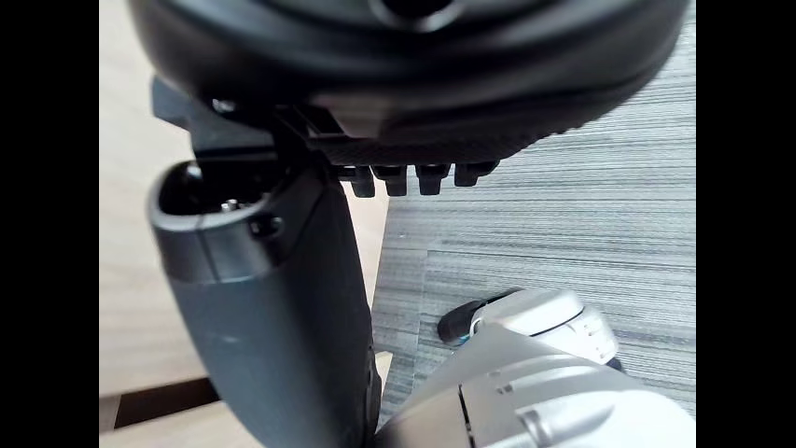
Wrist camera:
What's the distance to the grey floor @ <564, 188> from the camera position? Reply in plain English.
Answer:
55.0 centimetres or so.
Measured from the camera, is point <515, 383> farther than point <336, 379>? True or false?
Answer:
True.
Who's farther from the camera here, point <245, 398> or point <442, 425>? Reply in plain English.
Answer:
Looks like point <442, 425>.
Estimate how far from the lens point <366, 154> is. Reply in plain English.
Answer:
About 7.1 centimetres.
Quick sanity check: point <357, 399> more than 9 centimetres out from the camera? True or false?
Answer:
False.
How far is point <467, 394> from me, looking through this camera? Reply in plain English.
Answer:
The depth is 9.9 centimetres.
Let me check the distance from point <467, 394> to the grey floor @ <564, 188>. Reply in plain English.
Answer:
My estimate is 55.6 centimetres.
